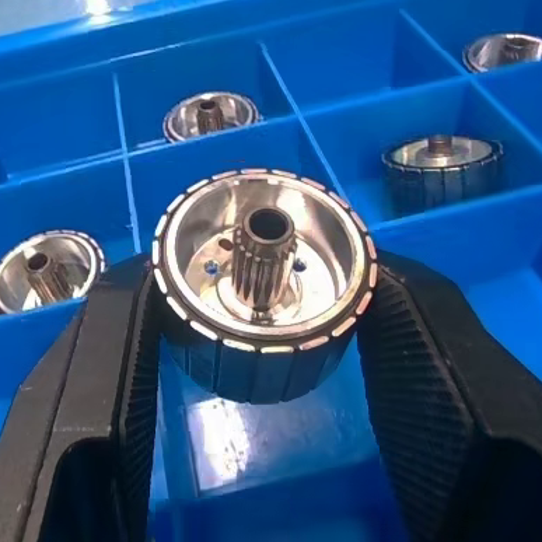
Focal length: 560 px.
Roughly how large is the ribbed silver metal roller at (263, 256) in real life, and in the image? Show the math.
Physical size ~ 3.9 cm
Endpoints: (248, 170), (289, 400)
Size in pixels = sqrt((289 - 248)**2 + (400 - 170)**2) = 234 px
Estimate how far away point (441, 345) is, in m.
0.07
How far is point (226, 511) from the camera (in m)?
0.11
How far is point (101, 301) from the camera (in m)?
0.08
